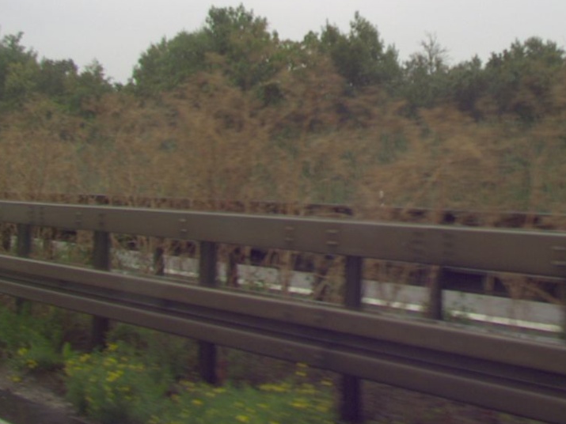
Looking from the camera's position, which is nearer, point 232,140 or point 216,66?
point 232,140

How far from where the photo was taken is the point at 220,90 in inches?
1857

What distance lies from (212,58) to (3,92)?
30.7 metres

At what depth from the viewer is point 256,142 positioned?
45941mm

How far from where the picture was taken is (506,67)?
36427mm

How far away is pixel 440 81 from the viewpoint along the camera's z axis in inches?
1382

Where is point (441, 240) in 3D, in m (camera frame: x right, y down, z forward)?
(0.73, 0.12, 3.61)

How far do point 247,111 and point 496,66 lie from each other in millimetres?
15088

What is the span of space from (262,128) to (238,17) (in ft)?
32.9

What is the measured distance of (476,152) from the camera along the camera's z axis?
509cm

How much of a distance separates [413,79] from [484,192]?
115 ft

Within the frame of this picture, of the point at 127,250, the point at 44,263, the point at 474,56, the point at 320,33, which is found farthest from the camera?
the point at 320,33

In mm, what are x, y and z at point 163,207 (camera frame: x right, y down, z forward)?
(-1369, -60, 9335)

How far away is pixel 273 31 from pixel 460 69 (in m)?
16.9

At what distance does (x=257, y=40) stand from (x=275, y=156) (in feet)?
30.1

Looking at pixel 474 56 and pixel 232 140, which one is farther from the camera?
pixel 232 140

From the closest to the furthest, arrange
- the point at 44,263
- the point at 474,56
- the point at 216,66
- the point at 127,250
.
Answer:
the point at 127,250, the point at 44,263, the point at 474,56, the point at 216,66

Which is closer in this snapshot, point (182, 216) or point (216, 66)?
point (182, 216)

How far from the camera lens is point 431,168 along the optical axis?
5227mm

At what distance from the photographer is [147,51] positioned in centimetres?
6332

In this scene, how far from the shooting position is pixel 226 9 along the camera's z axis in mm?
50732

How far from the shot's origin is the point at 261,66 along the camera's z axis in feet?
169

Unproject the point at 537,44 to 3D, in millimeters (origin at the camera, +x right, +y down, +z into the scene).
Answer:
(11548, -7356, 34469)
